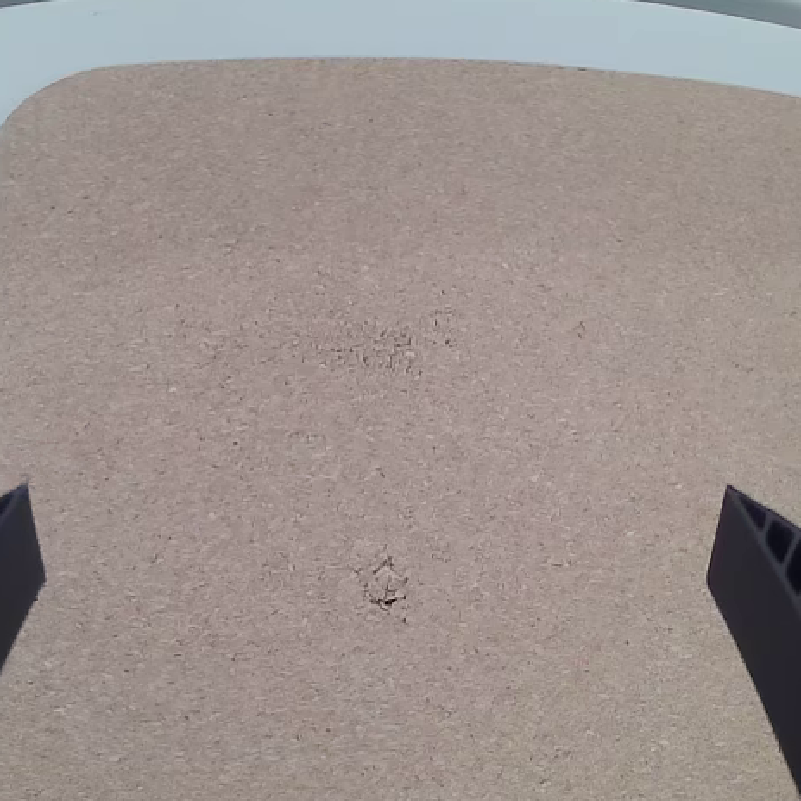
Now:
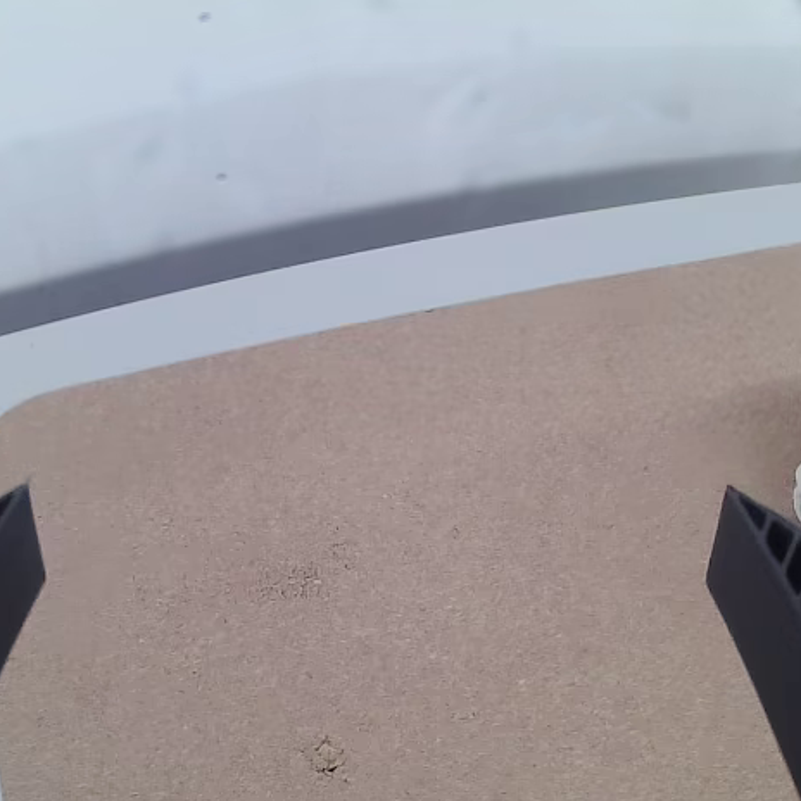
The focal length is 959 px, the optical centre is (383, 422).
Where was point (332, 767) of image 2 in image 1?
[390, 599]
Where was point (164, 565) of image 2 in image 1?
[220, 297]
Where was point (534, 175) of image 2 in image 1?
out of view
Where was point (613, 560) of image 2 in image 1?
[748, 410]
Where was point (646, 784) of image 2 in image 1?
[739, 691]
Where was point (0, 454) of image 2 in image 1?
[34, 131]
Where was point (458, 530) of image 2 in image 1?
[585, 329]
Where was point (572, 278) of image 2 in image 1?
[736, 82]
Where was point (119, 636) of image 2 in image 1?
[146, 379]
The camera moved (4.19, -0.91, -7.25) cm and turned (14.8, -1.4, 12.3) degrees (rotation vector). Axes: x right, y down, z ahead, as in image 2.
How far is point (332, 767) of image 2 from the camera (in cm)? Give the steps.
In image 1: (390, 599)
Lens distortion: too large to triangulate
Depth: about 30.6 cm
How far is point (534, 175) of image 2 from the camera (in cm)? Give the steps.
In image 1: out of view, so can't triangulate
Depth: about 79.0 cm
